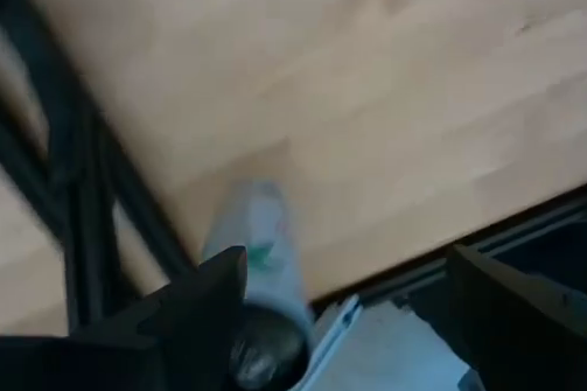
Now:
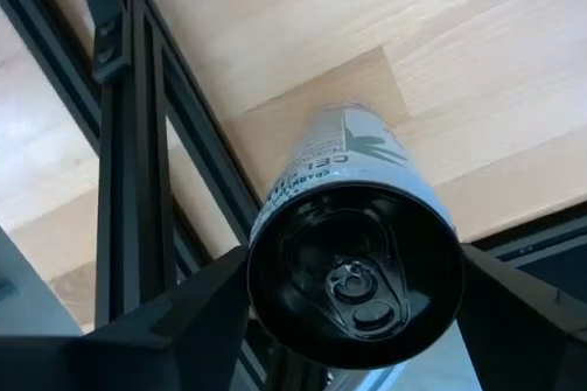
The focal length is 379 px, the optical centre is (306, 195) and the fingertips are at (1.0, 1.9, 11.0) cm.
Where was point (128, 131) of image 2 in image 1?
[87, 224]
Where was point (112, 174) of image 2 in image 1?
[75, 257]
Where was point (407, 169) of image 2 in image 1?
[285, 273]
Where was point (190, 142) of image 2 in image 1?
[133, 219]
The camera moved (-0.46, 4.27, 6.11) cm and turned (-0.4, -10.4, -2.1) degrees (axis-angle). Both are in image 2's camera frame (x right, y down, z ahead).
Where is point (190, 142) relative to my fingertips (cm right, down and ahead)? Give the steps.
Match in image 1: (133, 219)
Lens distortion: small
Corrected for the turn = (133, 219) rotated by (0.4, 10.4, 2.1) degrees = (210, 210)
Disparity in y = 210 − 142 = 68 px
Pixels from centre = 210 − 195 = 15 px
Depth = (focal length × move down − pixels from centre × move ahead) / disparity = (379 × 4.27 − 15 × 6.11) / 68 = (1618.33 − 91.65) / 68 = 1526.68 / 68 = 22.5 cm
Right of the camera = (x − centre x) × depth / focal length = (190 − 306) × 22.5 / 379 = -6.9 cm
Down from the camera = (y − centre y) × depth / focal length = (142 − 195) × 22.5 / 379 = -3.1 cm
From the fingertips = (right, down, depth) − fingertips = (-6.9, -3.1, 22.5) − (1.0, 1.9, 11.0) = (-7.9, -5.0, 11.5) cm
Between the fingers? no
